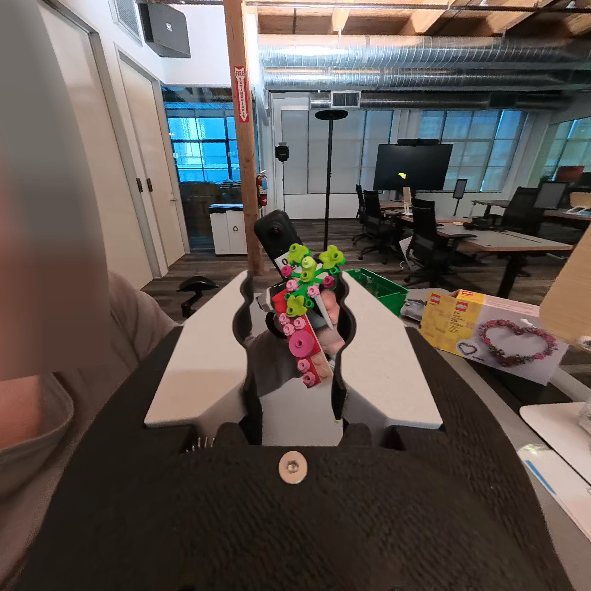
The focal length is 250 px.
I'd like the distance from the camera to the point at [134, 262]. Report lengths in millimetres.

2821

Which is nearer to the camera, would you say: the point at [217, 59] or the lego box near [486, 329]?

lego box near [486, 329]

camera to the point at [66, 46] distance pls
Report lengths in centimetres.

199

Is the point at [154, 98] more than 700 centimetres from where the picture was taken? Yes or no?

No

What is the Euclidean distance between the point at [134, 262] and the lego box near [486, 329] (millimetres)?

3236

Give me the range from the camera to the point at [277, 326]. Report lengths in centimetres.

24

